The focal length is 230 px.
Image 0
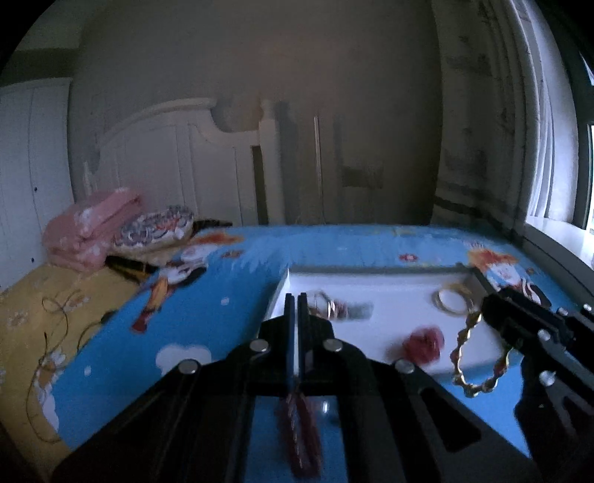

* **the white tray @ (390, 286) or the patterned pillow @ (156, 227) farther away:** the patterned pillow
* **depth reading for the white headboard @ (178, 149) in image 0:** 37.9 inches
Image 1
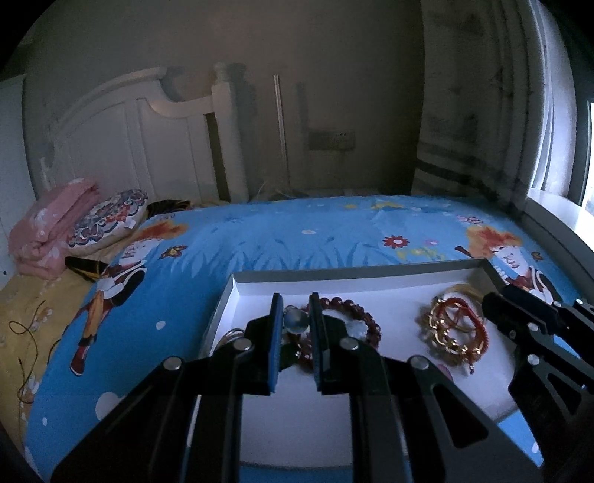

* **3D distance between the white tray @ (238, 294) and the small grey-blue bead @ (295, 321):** 4.8 inches
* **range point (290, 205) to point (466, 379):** 15.2 inches
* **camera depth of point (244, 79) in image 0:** 32.5 inches
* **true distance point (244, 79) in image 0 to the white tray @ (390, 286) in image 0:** 40.6 inches
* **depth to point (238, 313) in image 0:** 11.2 inches
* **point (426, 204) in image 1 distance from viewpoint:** 16.0 inches
